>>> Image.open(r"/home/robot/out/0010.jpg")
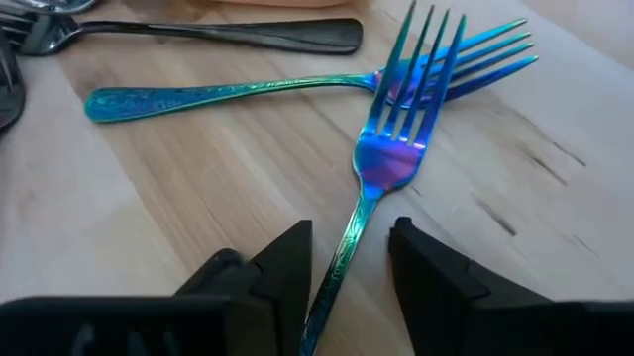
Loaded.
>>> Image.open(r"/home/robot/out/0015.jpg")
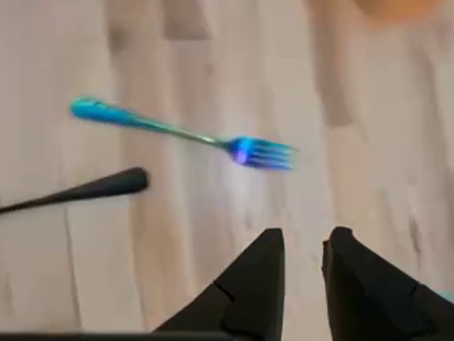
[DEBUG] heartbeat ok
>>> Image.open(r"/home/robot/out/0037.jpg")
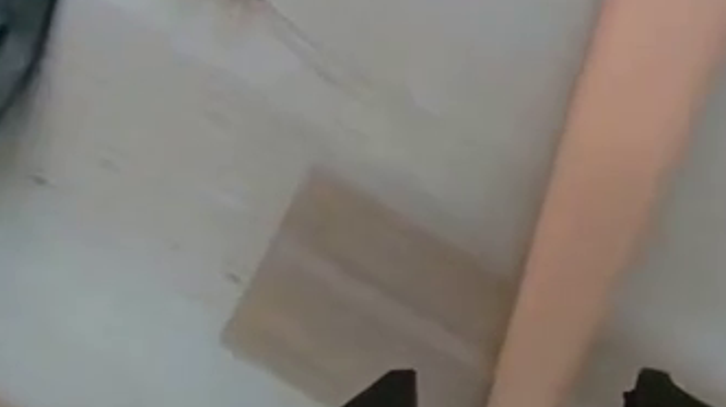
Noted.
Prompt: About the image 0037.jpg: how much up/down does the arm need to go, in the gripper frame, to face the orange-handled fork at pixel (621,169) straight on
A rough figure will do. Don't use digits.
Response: Up by three centimetres

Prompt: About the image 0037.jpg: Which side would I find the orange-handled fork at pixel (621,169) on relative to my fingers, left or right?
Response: Right

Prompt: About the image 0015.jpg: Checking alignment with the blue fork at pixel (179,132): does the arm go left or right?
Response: Left

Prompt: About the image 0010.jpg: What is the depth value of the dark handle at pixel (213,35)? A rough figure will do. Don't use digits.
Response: Thirteen centimetres

